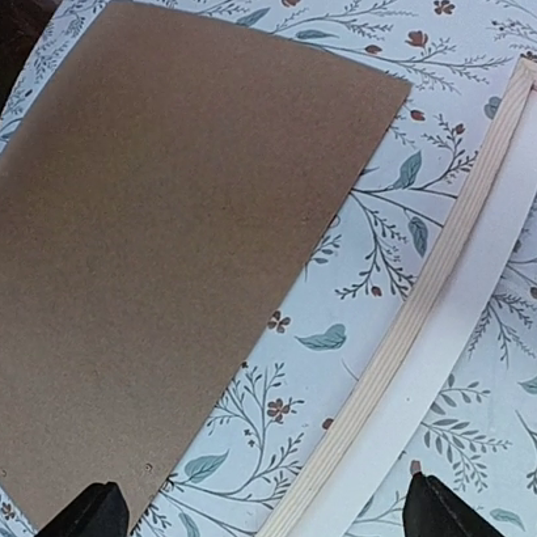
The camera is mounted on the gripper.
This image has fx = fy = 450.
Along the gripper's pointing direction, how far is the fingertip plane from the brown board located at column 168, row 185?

About 0.229 metres.

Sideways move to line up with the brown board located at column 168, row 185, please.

Left by 0.059 metres.

